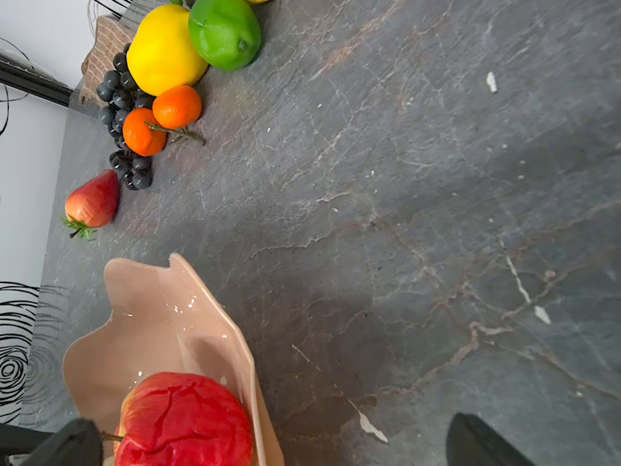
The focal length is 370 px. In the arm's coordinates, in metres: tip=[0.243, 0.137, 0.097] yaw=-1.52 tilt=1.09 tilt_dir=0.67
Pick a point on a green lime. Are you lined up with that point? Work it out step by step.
Green lime: pixel (223, 24)
Going straight down, the gripper lands at: (431, 405)
Error right in the picture ≈ -0.095 m
Error up in the picture ≈ 0.228 m
Picture right, in the arm's axes = (cos(yaw), sin(yaw)) = (cos(-1.52), sin(-1.52)) = (0.051, -0.999)
Picture up, in the arm's axes = (-sin(yaw), cos(yaw)) = (0.999, 0.051)
Move = error right × picture right + error up × picture up = -0.095 × (0.051, -0.999) + 0.228 × (0.999, 0.051) = (0.223, 0.107) m
New position = tip + move = (0.243, 0.137) + (0.223, 0.107) = (0.466, 0.244) m
Distance to move = √(0.223² + 0.107²) = 0.247 m
Lined up (within 0.02 m)? 0.247 ≥ 0.02, so no
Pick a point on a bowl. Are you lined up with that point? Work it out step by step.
Bowl: pixel (168, 329)
Going straight down, the gripper lands at: (431, 405)
Error right in the picture ≈ -0.175 m
Error up in the picture ≈ 0.038 m
Picture right, in the arm's axes = (cos(yaw), sin(yaw)) = (cos(-1.52), sin(-1.52)) = (0.051, -0.999)
Picture up, in the arm's axes = (-sin(yaw), cos(yaw)) = (0.999, 0.051)
Move = error right × picture right + error up × picture up = -0.175 × (0.051, -0.999) + 0.038 × (0.999, 0.051) = (0.029, 0.177) m
New position = tip + move = (0.243, 0.137) + (0.029, 0.177) = (0.272, 0.314) m
Distance to move = √(0.029² + 0.177²) = 0.179 m
Lined up (within 0.02 m)? 0.179 ≥ 0.02, so no
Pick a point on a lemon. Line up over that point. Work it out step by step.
Lemon: pixel (164, 59)
Going straight down, the gripper lands at: (431, 405)
Error right in the picture ≈ -0.174 m
Error up in the picture ≈ 0.248 m
Picture right, in the arm's axes = (cos(yaw), sin(yaw)) = (cos(-1.52), sin(-1.52)) = (0.051, -0.999)
Picture up, in the arm's axes = (-sin(yaw), cos(yaw)) = (0.999, 0.051)
Move = error right × picture right + error up × picture up = -0.174 × (0.051, -0.999) + 0.248 × (0.999, 0.051) = (0.239, 0.186) m
New position = tip + move = (0.243, 0.137) + (0.239, 0.186) = (0.482, 0.323) m
Distance to move = √(0.239² + 0.186²) = 0.303 m
Lined up before the move (within 0.02 m)? 0.303 ≥ 0.02, so no
